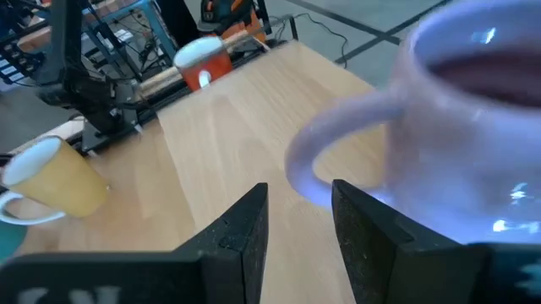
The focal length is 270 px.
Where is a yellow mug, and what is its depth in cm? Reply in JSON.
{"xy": [49, 176], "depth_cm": 38.6}
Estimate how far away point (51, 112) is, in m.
2.619
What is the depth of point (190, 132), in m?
0.281
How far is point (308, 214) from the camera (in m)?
0.182
